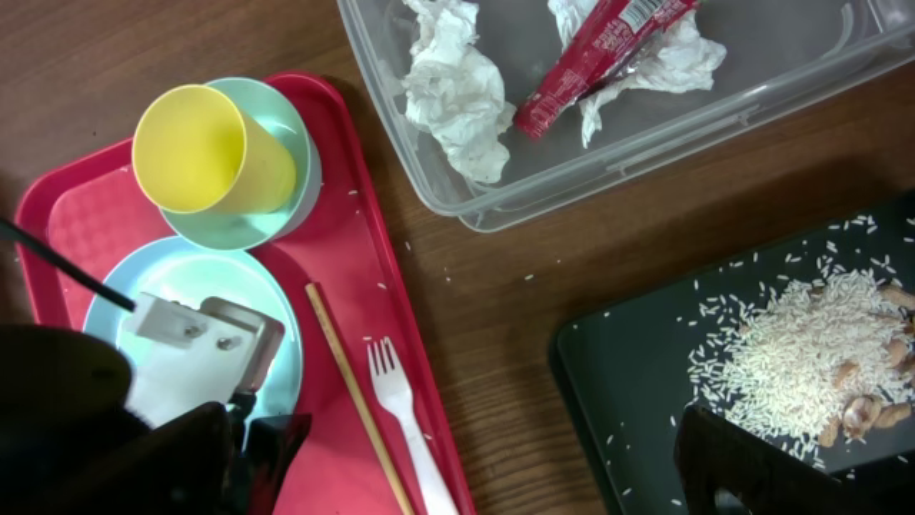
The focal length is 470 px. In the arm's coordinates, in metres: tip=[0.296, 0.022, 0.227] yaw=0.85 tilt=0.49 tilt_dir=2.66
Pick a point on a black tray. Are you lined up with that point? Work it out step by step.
Black tray: at (618, 351)
Where the gripper would land: (497, 322)
Offset right in the image ~ 0.082 m
Offset up in the image ~ -0.017 m
Image right, in the arm's axes = (cos(yaw), sin(yaw)) = (cos(0.85), sin(0.85)) = (0.660, 0.751)
Image up, in the arm's axes = (-sin(yaw), cos(yaw)) = (-0.751, 0.660)
Move = offset right * image right + offset up * image up = 0.082 * (0.660, 0.751) + (-0.017) * (-0.751, 0.660) = (0.067, 0.050) m
Target = tip + move = (0.296, 0.022) + (0.067, 0.050) = (0.363, 0.072) m
Distance to move = sqrt(0.067**2 + 0.050**2) = 0.084 m
Lined up (within 0.02 m)? 0.084 >= 0.02, so no
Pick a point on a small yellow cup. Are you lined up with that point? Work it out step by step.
Small yellow cup: at (215, 165)
Where the gripper would land: (497, 322)
Offset right in the image ~ -0.189 m
Offset up in the image ~ 0.106 m
Image right, in the arm's axes = (cos(yaw), sin(yaw)) = (cos(0.85), sin(0.85)) = (0.660, 0.751)
Image up, in the arm's axes = (-sin(yaw), cos(yaw)) = (-0.751, 0.660)
Move = offset right * image right + offset up * image up = -0.189 * (0.660, 0.751) + 0.106 * (-0.751, 0.660) = (-0.204, -0.072) m
Target = tip + move = (0.296, 0.022) + (-0.204, -0.072) = (0.092, -0.050) m
Distance to move = sqrt((-0.204)**2 + (-0.072)**2) = 0.216 m
Lined up (within 0.02 m)? 0.216 >= 0.02, so no
